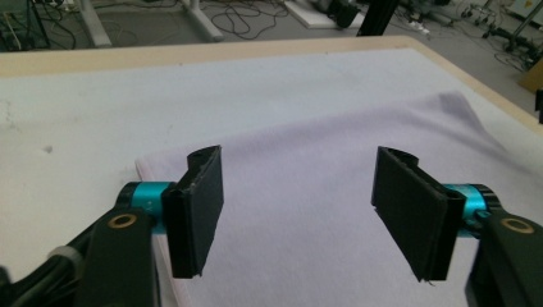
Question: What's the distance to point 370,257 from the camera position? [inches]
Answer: 7 in.

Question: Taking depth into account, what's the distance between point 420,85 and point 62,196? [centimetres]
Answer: 42 cm.

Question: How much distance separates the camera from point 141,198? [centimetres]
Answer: 8 cm.

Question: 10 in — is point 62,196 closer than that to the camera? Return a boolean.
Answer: True

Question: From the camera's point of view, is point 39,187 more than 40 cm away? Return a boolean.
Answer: False

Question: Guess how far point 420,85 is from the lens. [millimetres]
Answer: 385 mm.

